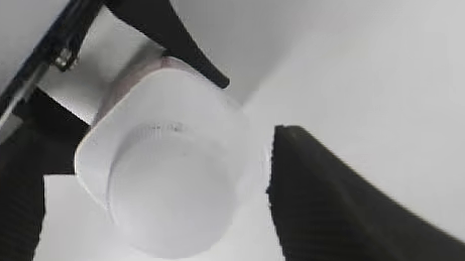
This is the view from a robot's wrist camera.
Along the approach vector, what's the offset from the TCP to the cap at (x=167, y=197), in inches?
around 0.4 in
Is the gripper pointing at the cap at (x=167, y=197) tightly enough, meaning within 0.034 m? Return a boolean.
true
